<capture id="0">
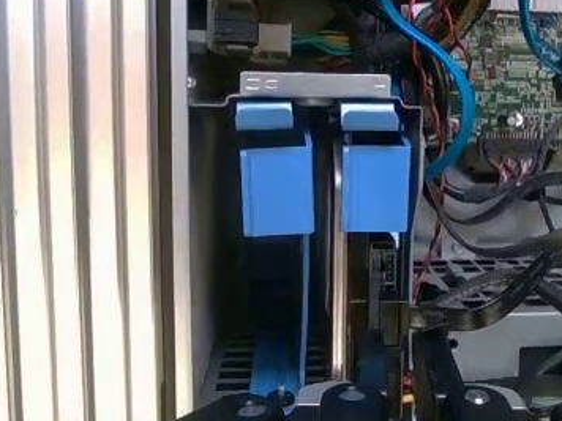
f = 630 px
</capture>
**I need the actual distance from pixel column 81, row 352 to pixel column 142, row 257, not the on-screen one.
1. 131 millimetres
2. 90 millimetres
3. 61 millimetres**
3

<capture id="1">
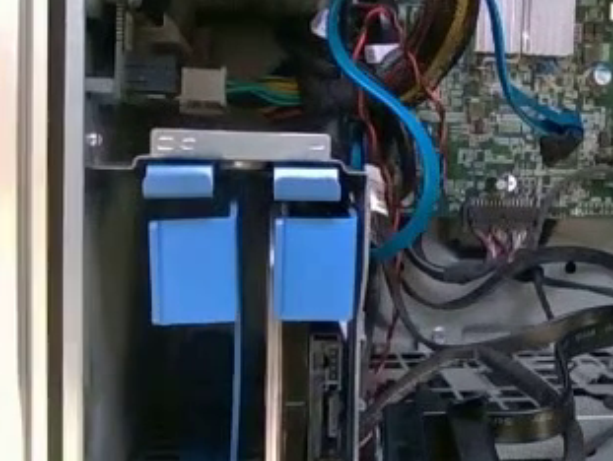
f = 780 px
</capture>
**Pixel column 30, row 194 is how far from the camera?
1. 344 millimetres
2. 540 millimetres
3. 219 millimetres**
1

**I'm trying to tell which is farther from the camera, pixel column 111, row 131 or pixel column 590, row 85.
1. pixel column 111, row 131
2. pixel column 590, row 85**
2

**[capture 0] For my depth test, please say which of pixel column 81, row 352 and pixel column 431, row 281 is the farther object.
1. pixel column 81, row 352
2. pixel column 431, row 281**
1

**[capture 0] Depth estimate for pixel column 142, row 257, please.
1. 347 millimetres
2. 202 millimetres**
1

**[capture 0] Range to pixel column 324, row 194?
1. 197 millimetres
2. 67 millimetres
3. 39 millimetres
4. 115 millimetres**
1

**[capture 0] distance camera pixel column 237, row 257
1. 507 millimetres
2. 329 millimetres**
2

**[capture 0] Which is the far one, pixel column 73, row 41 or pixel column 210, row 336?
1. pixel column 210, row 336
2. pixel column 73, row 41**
2

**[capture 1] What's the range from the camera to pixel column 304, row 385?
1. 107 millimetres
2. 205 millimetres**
2

